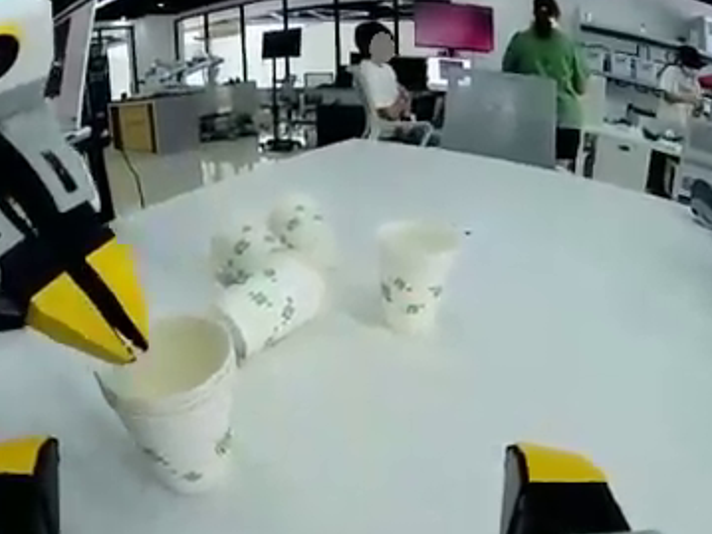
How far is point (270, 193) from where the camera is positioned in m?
0.740

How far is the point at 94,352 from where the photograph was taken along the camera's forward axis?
14.3 centimetres

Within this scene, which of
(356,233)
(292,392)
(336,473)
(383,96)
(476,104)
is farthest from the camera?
(383,96)

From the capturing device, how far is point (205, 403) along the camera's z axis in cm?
18.2

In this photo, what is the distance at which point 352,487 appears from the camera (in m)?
0.231

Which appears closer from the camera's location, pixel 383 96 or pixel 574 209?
pixel 574 209

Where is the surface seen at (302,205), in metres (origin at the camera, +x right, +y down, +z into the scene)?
(-0.061, -0.071, 0.478)

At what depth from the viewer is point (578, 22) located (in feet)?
12.214

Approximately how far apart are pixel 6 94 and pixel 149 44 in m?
5.951

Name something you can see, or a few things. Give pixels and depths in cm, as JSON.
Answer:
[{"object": "single upright paper cup", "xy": [411, 274], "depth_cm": 34.5}, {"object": "round white table", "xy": [595, 392], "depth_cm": 30.3}]

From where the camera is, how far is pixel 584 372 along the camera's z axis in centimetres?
32.6

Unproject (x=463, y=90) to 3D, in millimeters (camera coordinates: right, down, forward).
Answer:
(446, -681, 1514)

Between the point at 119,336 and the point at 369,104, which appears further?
the point at 369,104

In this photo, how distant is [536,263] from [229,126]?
513.8cm

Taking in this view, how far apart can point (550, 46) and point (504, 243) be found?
203.8cm

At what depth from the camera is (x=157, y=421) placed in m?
0.171

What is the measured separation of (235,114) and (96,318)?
541.5 cm

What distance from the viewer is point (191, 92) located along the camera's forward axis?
4.507 metres
